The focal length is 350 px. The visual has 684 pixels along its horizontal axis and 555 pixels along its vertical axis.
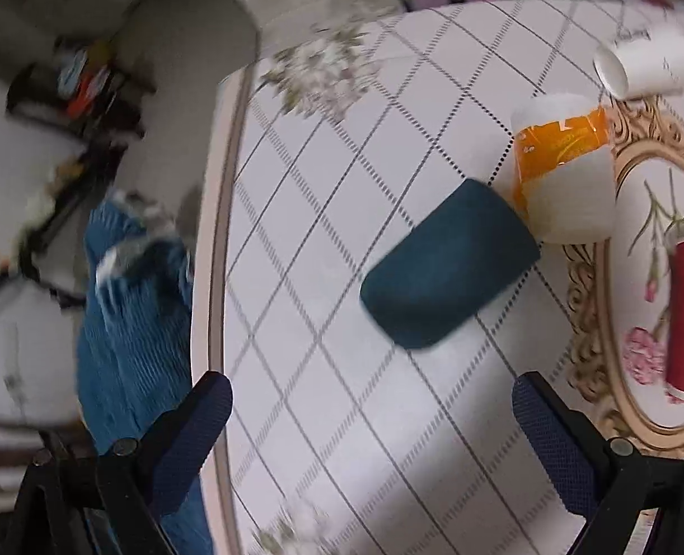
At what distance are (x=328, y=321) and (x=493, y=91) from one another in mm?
272

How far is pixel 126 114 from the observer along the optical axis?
1.656 meters

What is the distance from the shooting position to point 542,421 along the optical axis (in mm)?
89

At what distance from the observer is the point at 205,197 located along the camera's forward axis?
1.280ft

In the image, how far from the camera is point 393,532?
252mm

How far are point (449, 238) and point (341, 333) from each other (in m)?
0.133

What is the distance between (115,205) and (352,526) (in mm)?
960

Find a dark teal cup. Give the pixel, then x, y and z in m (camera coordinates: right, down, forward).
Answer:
(449, 265), at (0.071, -0.008, 0.219)

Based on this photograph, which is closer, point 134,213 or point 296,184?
point 296,184

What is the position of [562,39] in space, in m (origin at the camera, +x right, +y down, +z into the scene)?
(0.233, -0.262, 0.248)

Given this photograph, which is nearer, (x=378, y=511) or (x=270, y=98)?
(x=378, y=511)

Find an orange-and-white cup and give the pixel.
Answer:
(564, 167)

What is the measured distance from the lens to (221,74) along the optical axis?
1.600m

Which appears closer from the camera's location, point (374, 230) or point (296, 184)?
point (374, 230)

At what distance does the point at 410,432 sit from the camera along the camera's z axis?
263 mm

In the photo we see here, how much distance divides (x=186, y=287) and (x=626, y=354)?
85.8 centimetres

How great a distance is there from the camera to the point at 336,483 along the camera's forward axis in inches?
11.01

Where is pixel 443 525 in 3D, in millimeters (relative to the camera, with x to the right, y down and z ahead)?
(84, 222, 237)

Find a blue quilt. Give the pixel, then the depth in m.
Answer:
(136, 307), 0.700 m

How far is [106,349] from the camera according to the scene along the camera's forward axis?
2.911 ft
